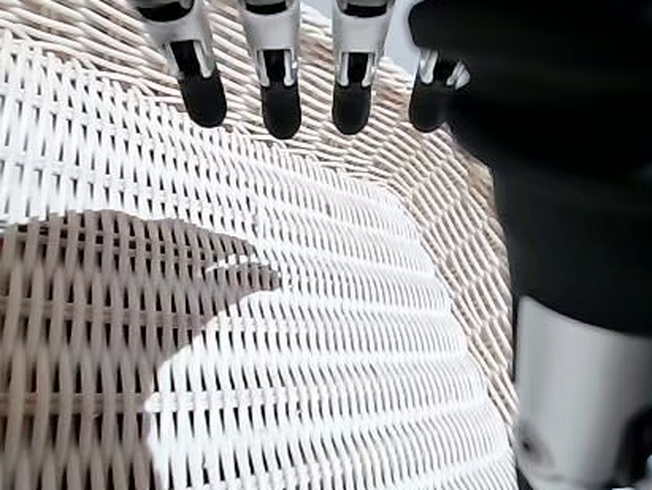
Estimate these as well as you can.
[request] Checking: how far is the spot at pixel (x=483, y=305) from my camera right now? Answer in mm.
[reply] 304 millimetres from the camera.
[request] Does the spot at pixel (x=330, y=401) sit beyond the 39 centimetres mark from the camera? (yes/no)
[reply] no
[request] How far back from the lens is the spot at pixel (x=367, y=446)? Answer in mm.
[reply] 197 millimetres from the camera.
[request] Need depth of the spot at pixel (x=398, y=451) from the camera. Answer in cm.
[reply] It's roughly 20.8 centimetres from the lens.
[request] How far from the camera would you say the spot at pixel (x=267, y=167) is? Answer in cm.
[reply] Around 25.9 centimetres.
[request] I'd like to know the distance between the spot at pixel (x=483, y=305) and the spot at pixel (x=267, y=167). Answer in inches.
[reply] They're about 6.0 inches apart.
